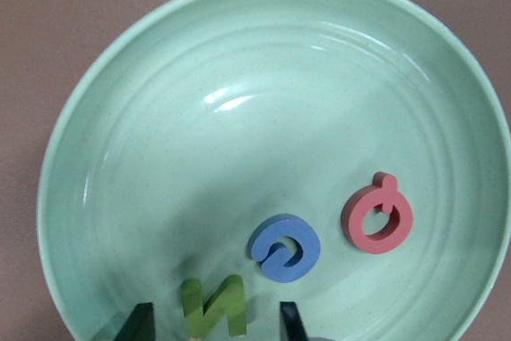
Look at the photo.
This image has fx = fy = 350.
<question>To pick up the blue letter @ (283,247), how wide is it across? Report lengths in mm.</question>
<answer>30 mm</answer>
<question>What distance separates the blue letter @ (283,247) from the red letter @ (378,218)? Report lengths in mm.</question>
<answer>49 mm</answer>
<question>Estimate depth: the mint plate. Report lengths in mm.</question>
<answer>149 mm</answer>
<question>Give me the range from the camera to the red letter @ (378,218). Report lengths in mm.</question>
<answer>168 mm</answer>
